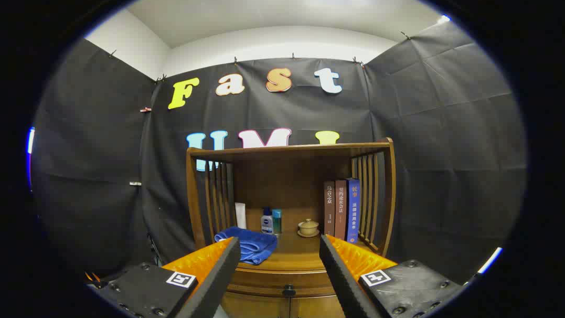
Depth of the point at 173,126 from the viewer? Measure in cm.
114.6 cm.
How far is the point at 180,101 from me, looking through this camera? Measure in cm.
119.8 cm.
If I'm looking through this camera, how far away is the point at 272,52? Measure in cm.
137.7 cm.
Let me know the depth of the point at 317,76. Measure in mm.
1273 mm.
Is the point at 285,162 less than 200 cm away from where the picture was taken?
Yes.
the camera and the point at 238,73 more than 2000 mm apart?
No.
